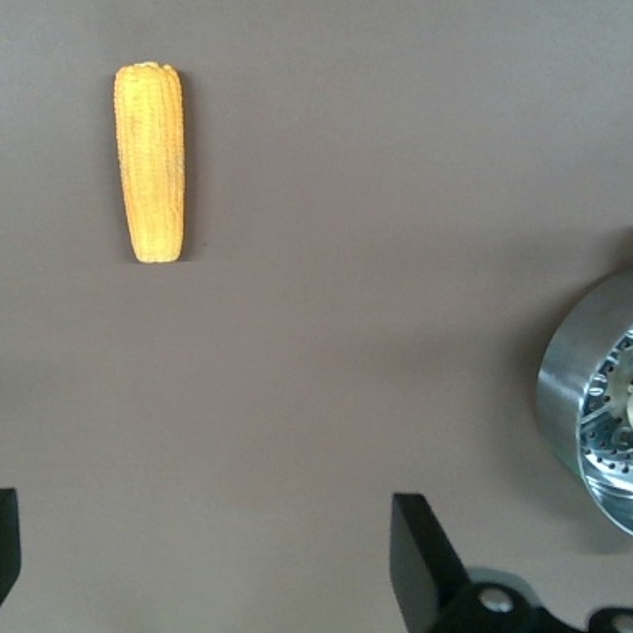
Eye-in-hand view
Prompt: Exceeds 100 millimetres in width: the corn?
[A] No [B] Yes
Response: A

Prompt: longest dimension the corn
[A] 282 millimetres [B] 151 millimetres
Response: B

